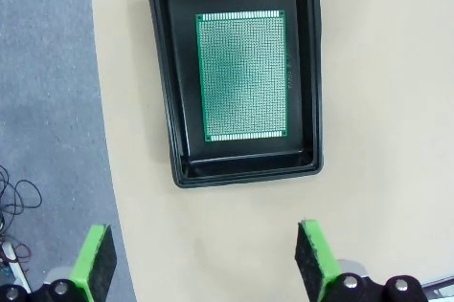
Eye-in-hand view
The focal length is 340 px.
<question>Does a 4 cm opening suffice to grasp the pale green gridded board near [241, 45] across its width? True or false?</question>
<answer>False</answer>
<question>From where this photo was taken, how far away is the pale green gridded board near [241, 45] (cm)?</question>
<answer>30 cm</answer>
